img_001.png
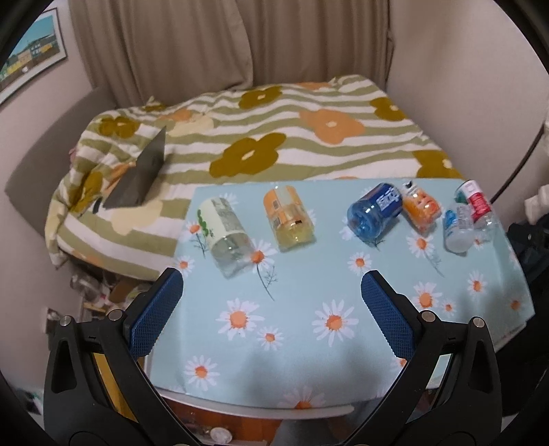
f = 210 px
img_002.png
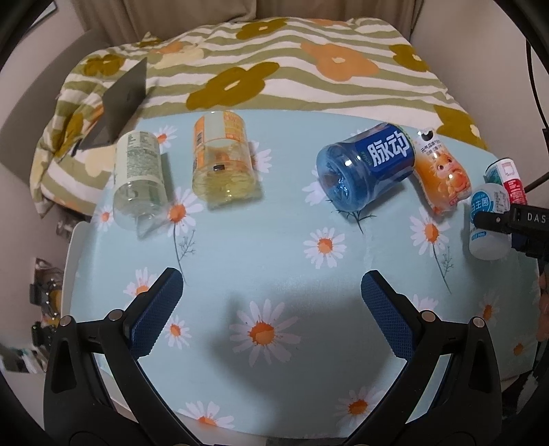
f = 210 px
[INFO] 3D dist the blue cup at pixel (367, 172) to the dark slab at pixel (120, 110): 0.759 m
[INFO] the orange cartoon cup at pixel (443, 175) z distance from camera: 0.159 m
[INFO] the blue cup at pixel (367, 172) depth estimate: 0.156 m
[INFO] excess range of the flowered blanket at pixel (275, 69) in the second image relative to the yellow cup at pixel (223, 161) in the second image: 0.377 m
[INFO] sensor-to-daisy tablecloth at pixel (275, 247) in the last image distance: 0.198 m
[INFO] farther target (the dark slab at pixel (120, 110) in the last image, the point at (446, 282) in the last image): the dark slab at pixel (120, 110) in the last image
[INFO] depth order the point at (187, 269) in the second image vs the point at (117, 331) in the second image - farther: the point at (187, 269) in the second image
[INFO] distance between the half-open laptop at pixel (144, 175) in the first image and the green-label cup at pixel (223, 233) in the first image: 0.570 m
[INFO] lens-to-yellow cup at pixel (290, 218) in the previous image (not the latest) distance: 0.294 m
